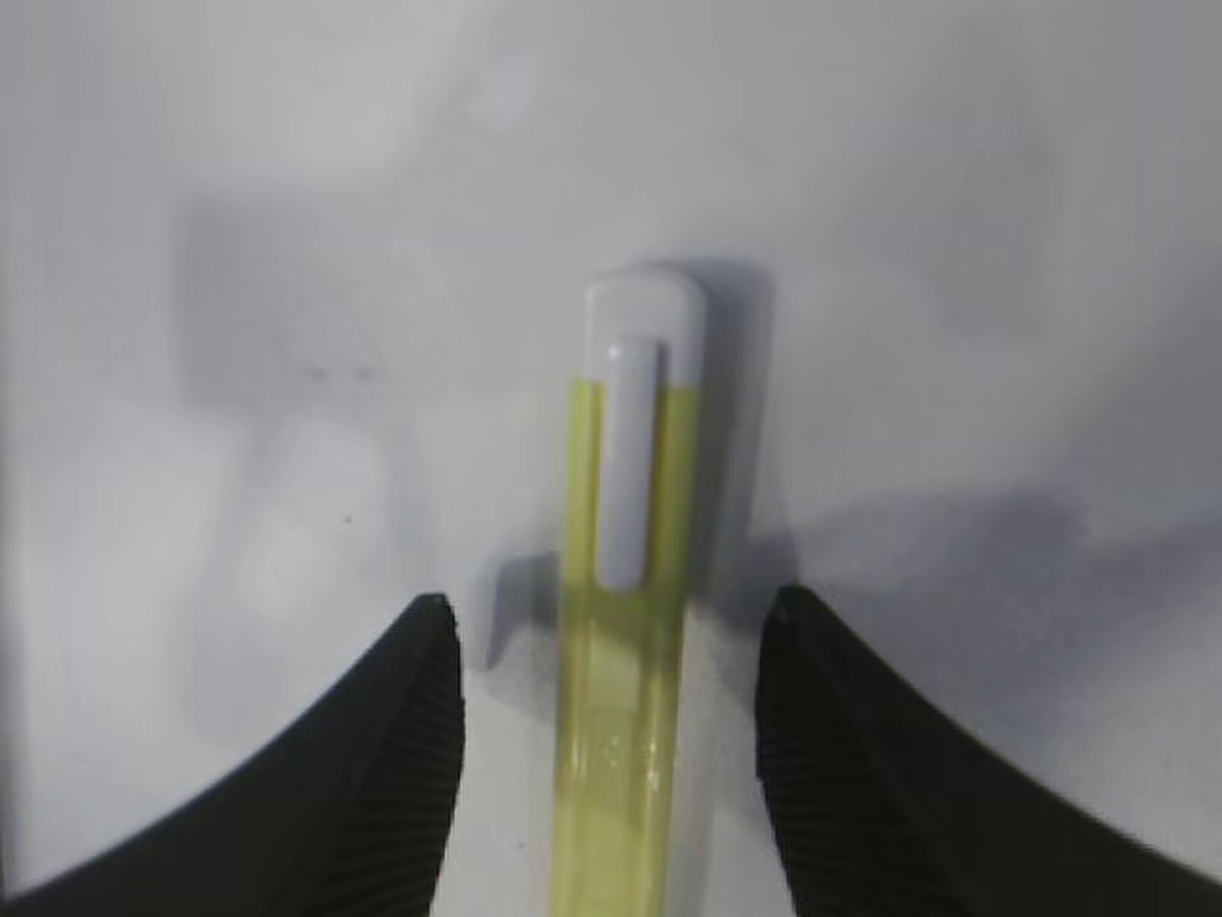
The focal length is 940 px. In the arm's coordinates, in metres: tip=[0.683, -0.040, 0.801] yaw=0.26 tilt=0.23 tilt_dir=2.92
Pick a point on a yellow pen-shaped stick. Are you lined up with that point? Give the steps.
Yellow pen-shaped stick: pixel (629, 633)
Going straight down, the gripper lands at: (605, 618)
Error right in the image ≈ 0.003 m
Error up in the image ≈ 0.001 m
Image right, in the arm's axes = (cos(yaw), sin(yaw)) = (cos(0.26), sin(0.26)) = (0.966, 0.257)
Image up, in the arm's axes = (-sin(yaw), cos(yaw)) = (-0.257, 0.966)
Move = error right × image right + error up × image up = 0.003 × (0.966, 0.257) + 0.001 × (-0.257, 0.966) = (0.003, 0.002) m
Target = tip + move = (0.683, -0.040) + (0.003, 0.002) = (0.686, -0.038) m
Distance to move = √(0.003² + 0.002²) = 0.004 m
Lined up (within 0.02 m)? 0.004 < 0.02, so yes
